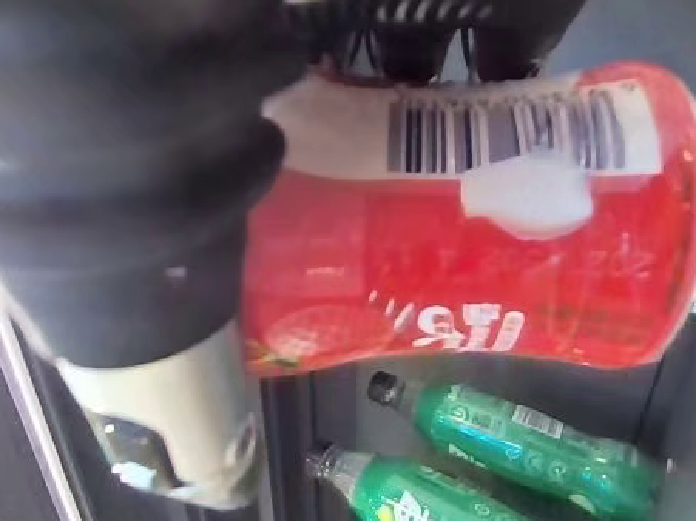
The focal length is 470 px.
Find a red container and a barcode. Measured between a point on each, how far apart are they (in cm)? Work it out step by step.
Red container: pixel (468, 255), depth ≈ 7.8 cm
Barcode: pixel (523, 133), depth ≈ 7.5 cm
Gap in the image plane ≈ 2.1 cm
Depth gap = 7.8 − 7.5 = 0.3 cm
Straight-line distance = √(gap in the image plane² + depth gap²) = √(2.1² + 0.3²) = 2.1 cm
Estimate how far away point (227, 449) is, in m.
0.075
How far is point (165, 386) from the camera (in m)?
0.064
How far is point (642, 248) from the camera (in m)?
0.072
